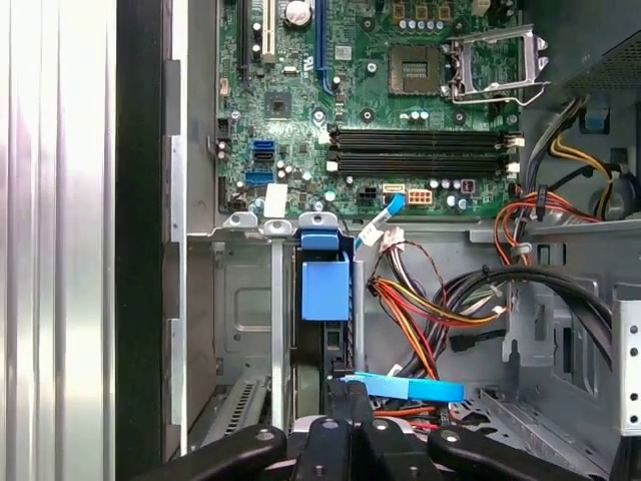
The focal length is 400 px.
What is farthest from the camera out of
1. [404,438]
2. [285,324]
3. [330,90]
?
[330,90]

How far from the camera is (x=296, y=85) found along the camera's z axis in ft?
1.036

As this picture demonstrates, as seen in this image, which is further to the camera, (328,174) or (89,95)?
(328,174)

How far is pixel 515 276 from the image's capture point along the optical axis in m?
0.270

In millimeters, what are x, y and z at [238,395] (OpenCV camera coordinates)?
(-59, 108, 285)

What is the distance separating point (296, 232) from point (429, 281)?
0.186 m

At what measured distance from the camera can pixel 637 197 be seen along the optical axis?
12.92 inches

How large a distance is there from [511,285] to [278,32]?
0.263 meters

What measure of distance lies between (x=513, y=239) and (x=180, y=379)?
0.258 metres

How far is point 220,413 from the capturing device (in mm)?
253

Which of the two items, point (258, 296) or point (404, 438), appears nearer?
point (404, 438)

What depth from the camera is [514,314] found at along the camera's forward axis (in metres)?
0.277

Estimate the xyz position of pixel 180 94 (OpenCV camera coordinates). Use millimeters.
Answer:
(-58, -63, 165)

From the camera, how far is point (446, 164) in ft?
1.032

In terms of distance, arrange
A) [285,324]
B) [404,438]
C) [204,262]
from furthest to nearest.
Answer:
[204,262]
[285,324]
[404,438]

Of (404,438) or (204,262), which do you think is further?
(204,262)

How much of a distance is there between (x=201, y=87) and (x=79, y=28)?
0.133 m

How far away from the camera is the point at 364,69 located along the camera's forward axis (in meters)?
0.318

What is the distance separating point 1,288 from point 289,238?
112 mm

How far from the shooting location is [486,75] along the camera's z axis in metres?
0.319

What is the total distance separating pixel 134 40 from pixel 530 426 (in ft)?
1.076

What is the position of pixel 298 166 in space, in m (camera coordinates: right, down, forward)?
(-0.017, -0.063, 0.315)

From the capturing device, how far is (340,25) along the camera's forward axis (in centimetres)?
31.8
